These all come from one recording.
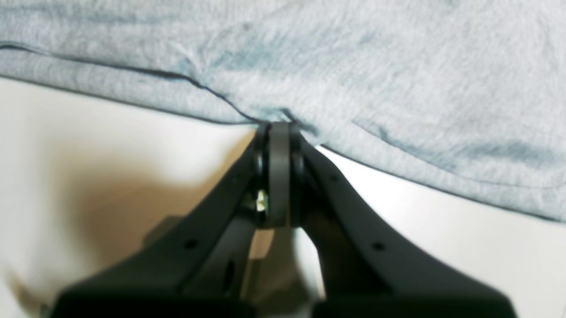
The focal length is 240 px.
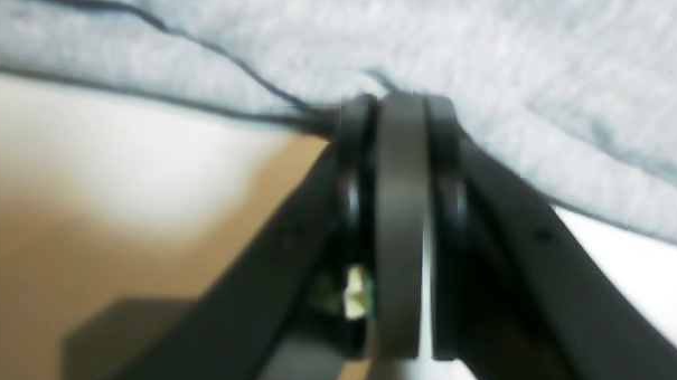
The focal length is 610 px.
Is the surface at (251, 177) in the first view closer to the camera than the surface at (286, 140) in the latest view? Yes
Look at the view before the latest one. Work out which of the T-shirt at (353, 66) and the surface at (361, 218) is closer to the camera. The surface at (361, 218)
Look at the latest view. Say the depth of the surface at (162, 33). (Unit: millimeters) 124 millimetres
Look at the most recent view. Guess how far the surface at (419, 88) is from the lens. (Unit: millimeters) 123 millimetres
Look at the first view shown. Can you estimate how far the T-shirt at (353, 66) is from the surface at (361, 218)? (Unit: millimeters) 84 millimetres
